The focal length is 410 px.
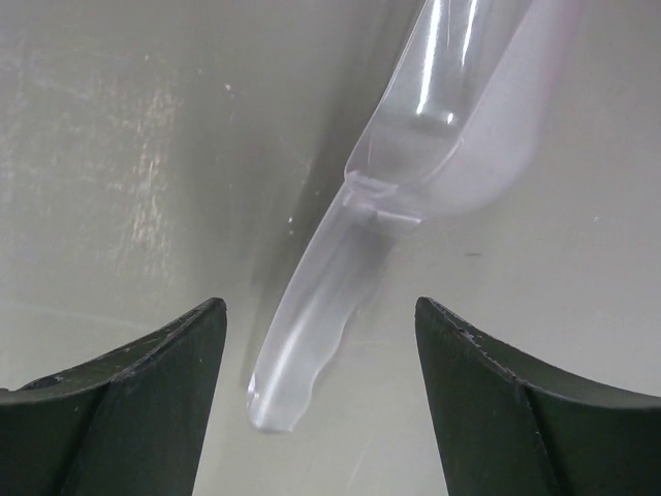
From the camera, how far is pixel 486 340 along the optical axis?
10.2 cm

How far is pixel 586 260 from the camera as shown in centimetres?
19.5

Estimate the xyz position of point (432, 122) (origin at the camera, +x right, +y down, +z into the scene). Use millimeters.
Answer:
(39, -50, 155)

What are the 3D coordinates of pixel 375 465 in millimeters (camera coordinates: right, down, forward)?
(25, 120, 225)

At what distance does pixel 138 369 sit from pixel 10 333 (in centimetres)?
11.6

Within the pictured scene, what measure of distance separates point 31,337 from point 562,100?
0.233m

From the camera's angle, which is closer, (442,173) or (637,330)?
(442,173)

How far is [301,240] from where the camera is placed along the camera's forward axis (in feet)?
0.541

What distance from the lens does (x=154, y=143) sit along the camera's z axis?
14.1cm

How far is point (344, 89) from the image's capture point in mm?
145

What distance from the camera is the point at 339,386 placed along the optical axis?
0.650 ft

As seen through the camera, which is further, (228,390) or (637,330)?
(637,330)

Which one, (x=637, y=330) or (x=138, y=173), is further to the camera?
(x=637, y=330)

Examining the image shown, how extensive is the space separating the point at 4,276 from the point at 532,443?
177mm

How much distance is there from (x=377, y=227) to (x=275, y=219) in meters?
0.042

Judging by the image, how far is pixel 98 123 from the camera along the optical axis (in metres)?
0.135

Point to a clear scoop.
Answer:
(443, 124)

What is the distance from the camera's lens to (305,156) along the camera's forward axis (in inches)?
5.98
